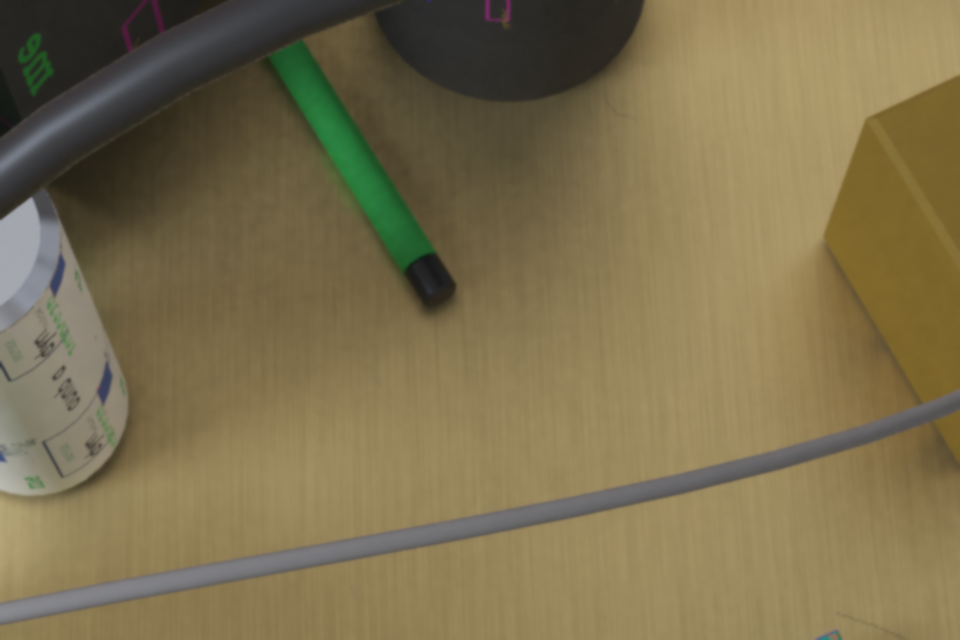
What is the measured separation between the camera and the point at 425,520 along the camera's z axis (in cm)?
69.2

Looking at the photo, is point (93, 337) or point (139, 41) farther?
point (139, 41)

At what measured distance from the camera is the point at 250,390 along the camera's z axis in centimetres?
70.6

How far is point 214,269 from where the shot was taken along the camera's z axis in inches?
28.30

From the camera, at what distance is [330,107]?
28.54 inches

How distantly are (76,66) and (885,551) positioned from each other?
0.896 feet

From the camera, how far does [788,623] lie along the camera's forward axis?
0.682 metres

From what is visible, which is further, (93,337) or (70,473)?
(70,473)

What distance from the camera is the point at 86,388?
0.643 m

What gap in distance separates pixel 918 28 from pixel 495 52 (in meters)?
0.139

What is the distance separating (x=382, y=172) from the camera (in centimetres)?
71.9

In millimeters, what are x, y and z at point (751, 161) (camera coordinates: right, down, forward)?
(83, -49, 732)

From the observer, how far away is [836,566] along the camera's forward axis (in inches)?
27.08

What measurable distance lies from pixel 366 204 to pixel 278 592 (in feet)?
0.392

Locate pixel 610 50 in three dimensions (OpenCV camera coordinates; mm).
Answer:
(40, -83, 735)

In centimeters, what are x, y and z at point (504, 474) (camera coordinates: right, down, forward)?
(0.7, 4.5, 69.7)

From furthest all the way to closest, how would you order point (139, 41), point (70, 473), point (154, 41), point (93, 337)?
point (139, 41) > point (70, 473) > point (93, 337) > point (154, 41)

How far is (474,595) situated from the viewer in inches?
26.94

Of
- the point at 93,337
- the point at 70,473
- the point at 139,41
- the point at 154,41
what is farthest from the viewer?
the point at 139,41

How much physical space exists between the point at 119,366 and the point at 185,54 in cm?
33.9

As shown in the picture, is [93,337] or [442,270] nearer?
[93,337]

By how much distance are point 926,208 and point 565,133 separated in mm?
140

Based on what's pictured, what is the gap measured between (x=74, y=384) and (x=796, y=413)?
0.213m
